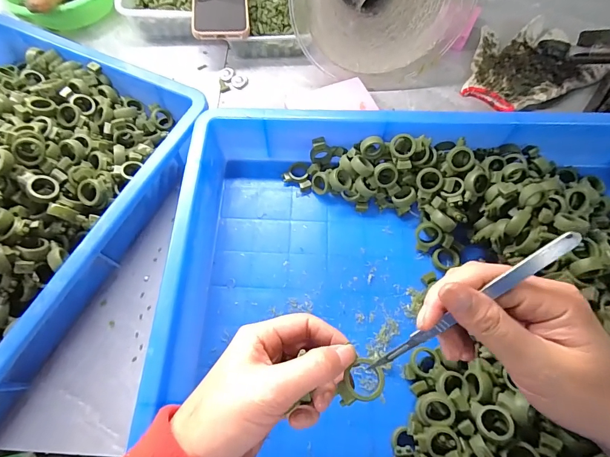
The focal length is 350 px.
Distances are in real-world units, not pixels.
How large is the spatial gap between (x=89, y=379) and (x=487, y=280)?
1.241 ft

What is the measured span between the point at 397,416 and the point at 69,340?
34.4 cm

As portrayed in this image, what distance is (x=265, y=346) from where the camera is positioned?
0.807 ft

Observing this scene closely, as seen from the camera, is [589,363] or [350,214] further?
[350,214]

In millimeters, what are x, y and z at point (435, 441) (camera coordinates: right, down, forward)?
(106, 174, 299)

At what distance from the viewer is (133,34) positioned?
563mm

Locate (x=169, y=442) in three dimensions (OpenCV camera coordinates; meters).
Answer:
(-0.078, 0.122, 0.202)

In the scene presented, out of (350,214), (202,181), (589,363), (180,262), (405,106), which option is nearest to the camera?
(589,363)

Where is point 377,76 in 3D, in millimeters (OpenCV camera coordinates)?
(101, -214, 491)

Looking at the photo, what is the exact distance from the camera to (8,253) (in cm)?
30.2

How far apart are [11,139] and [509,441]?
0.52m

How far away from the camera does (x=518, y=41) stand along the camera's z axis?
1.768 ft

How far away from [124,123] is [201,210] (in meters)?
0.15

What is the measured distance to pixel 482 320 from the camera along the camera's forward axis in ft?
0.63

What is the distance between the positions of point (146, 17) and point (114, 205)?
0.34 meters

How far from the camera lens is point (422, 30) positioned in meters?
0.47

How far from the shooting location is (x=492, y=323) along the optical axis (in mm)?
192

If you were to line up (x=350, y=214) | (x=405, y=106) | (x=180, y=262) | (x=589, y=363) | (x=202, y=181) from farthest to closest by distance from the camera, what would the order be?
1. (x=405, y=106)
2. (x=350, y=214)
3. (x=202, y=181)
4. (x=180, y=262)
5. (x=589, y=363)

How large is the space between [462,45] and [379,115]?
0.26 metres

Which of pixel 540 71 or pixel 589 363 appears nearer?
pixel 589 363

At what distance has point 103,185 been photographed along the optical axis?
1.125ft

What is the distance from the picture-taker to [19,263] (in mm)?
312

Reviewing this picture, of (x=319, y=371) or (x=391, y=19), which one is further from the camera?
(x=391, y=19)
